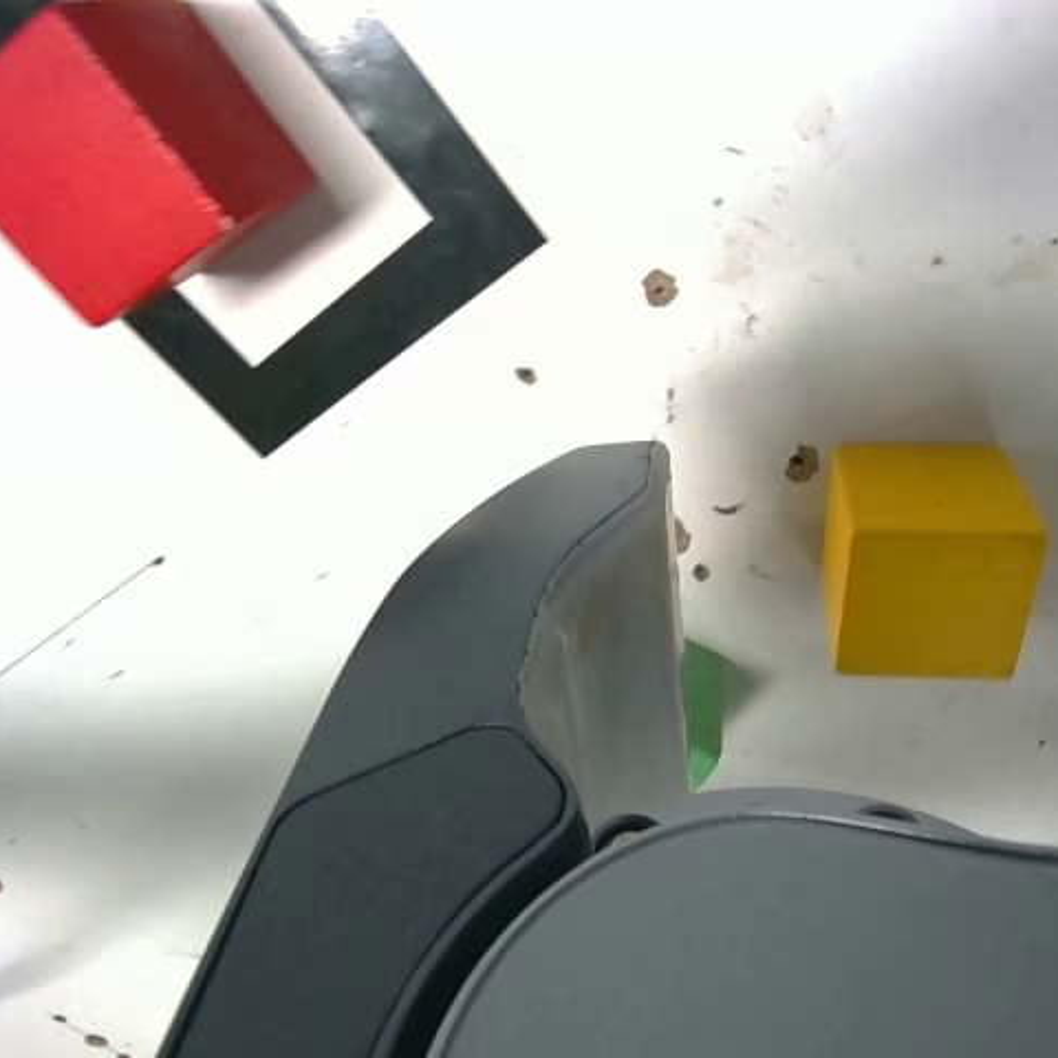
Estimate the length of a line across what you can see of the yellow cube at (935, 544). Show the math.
Actual size: about 5.6 cm
Edge pixels: (935, 444), (935, 677)
Size in the image = 677 - 444 = 233 px
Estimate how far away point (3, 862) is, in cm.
32.9
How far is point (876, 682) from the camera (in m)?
0.250
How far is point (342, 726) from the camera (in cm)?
7.9
